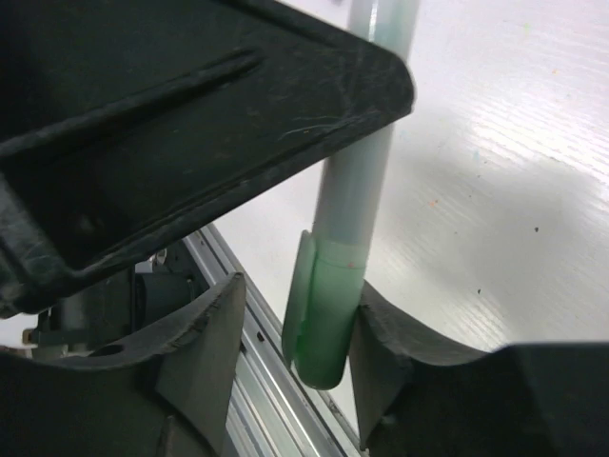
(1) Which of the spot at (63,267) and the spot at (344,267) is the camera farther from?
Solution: spot at (344,267)
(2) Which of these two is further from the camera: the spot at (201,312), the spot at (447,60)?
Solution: spot at (447,60)
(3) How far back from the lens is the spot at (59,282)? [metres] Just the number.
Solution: 0.060
